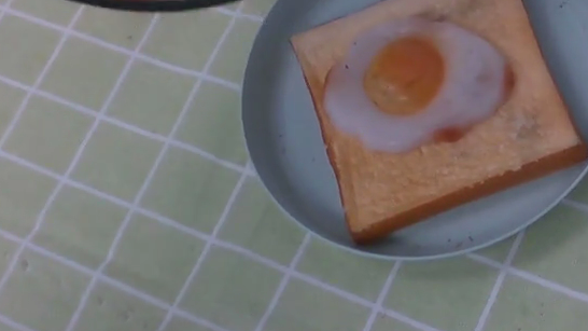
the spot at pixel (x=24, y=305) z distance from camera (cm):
51.2
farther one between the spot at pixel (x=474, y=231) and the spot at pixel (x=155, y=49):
spot at pixel (x=155, y=49)
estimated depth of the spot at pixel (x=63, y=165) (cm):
54.1
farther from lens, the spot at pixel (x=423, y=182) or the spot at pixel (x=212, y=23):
spot at pixel (x=212, y=23)
